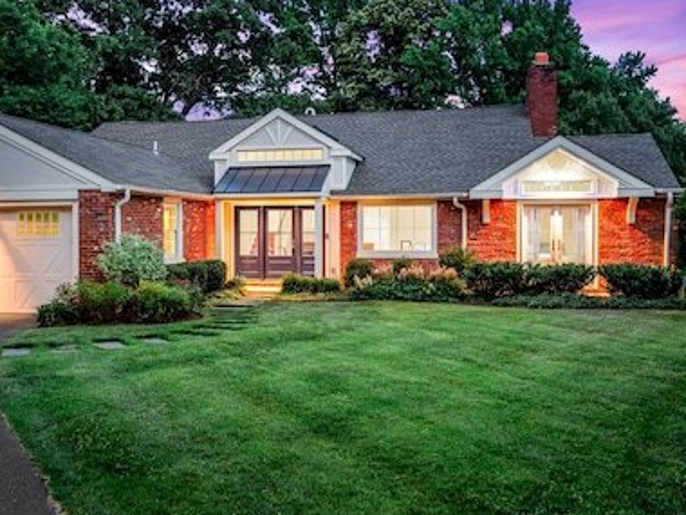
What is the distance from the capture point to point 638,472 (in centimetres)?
557

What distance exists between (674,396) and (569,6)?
31452mm

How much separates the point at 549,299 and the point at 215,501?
38.7ft

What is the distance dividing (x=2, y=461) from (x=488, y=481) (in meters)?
3.69

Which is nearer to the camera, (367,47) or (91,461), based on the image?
(91,461)

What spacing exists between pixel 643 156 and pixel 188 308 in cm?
1212

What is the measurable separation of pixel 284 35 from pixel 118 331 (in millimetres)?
29051

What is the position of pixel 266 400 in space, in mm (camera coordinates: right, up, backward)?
(-772, -1416, -7264)

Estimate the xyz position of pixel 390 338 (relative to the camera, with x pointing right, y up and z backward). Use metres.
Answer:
(0.68, -1.19, -10.85)

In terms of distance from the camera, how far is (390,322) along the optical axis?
12564 millimetres

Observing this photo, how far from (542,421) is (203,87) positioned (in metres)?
34.8

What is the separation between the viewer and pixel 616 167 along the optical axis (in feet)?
56.8

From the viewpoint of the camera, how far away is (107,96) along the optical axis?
108ft

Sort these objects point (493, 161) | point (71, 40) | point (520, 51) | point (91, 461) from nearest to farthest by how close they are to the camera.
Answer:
point (91, 461) < point (493, 161) < point (71, 40) < point (520, 51)

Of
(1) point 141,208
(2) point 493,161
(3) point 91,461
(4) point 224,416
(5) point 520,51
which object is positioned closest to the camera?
(3) point 91,461

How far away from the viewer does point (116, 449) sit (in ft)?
18.9

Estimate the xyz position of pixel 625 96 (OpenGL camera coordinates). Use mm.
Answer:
(12660, 7276, -33899)

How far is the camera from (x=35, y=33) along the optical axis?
23051 mm

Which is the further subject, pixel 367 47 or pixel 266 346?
pixel 367 47

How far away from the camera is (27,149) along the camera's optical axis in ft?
47.4

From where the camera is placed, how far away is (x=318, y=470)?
17.7 feet

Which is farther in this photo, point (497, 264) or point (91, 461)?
point (497, 264)

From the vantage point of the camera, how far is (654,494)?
204 inches
